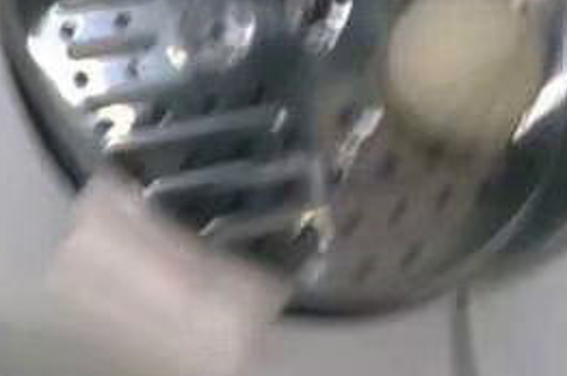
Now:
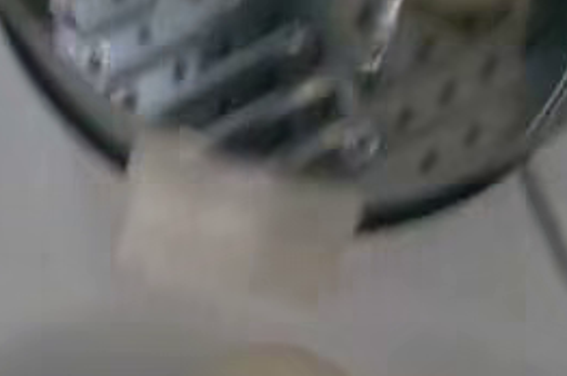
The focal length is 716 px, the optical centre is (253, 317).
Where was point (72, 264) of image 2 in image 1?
out of view
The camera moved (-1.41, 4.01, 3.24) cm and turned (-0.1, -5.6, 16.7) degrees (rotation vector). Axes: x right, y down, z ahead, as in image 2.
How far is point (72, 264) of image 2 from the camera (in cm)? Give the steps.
Match in image 1: out of view, so can't triangulate
Depth by eye ≈ 43.6 cm
